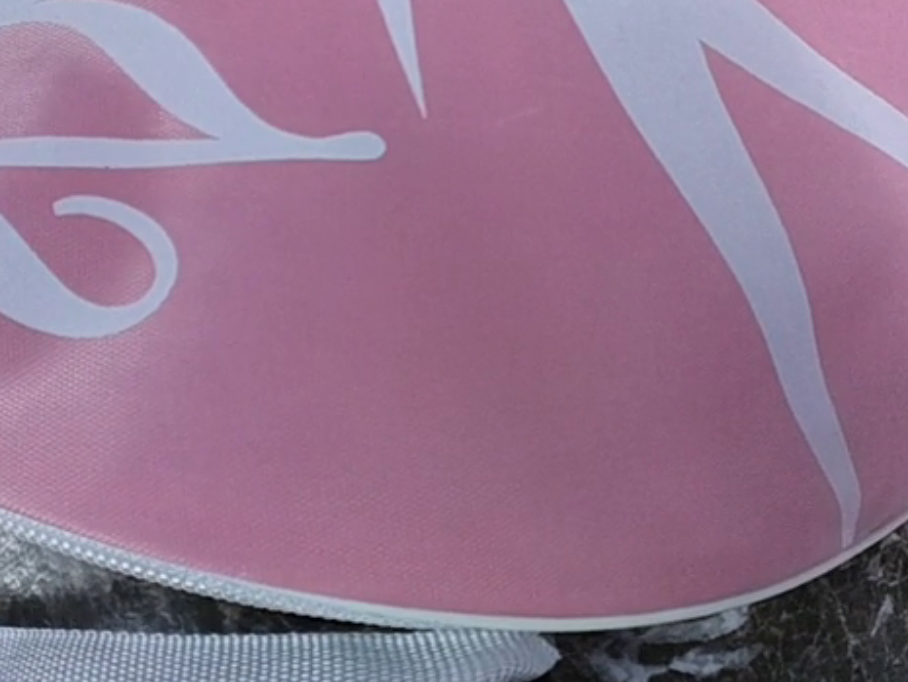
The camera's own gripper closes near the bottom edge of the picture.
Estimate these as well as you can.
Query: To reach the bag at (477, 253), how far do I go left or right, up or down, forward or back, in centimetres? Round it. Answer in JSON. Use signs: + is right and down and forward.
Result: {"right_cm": 0, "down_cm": -6, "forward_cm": 3}
